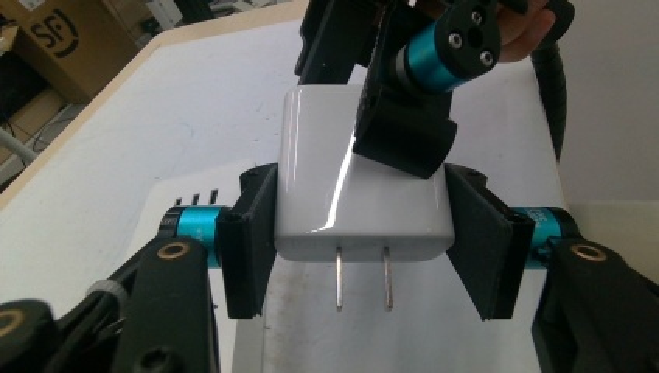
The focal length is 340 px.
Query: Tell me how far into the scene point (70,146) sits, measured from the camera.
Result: about 40.1 cm
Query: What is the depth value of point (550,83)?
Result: about 23.8 cm
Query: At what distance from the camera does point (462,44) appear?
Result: about 9.6 cm
